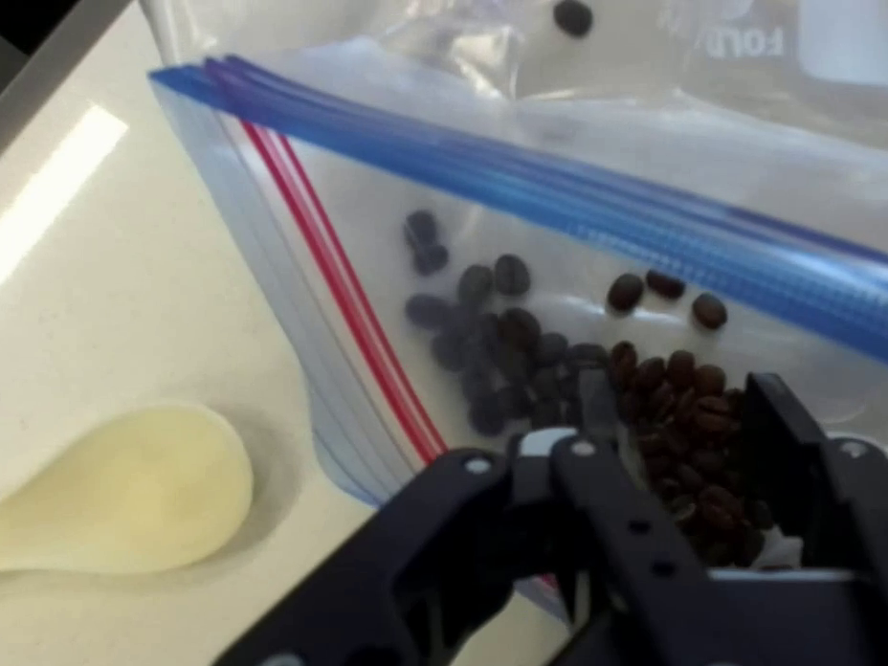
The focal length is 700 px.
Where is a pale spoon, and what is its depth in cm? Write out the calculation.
Location: (152, 487)
Endpoints: (84, 434), (95, 573)
Size in the image = √((95 − 84)² + (573 − 434)²) = 139 px
Actual size ≈ 3.0 cm
Depth = focal length × actual size ÷ size in the image = 700 × 3.0 ÷ 139 = 15.1 cm
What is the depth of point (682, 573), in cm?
8.7
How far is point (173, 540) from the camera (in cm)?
15.6
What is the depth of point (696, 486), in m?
0.17
